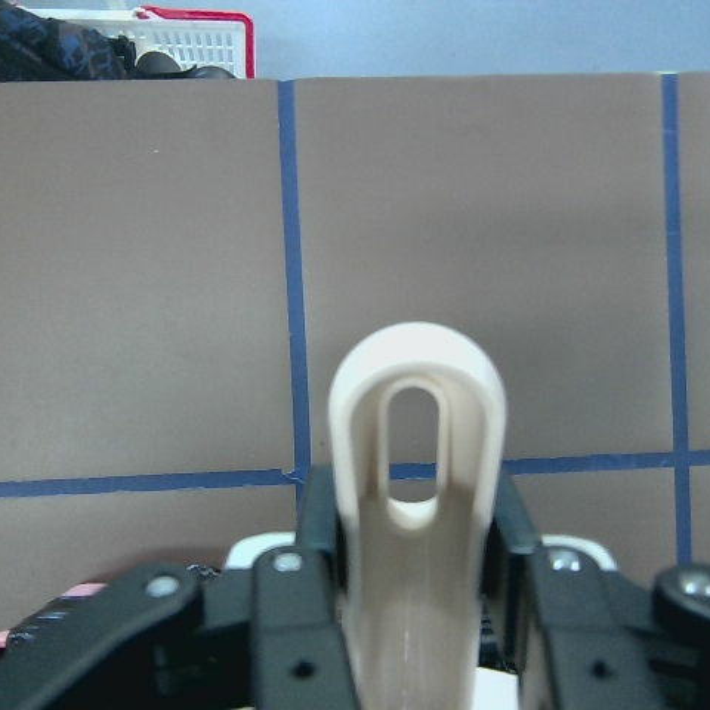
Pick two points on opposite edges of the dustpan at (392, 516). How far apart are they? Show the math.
Physical size ≈ 2.9 cm
Endpoints: (339, 516), (491, 516)
Size in pixels = 491 - 339 = 152 px
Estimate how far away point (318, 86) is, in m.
0.421
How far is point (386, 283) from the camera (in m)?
0.421
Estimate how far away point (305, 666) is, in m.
0.084
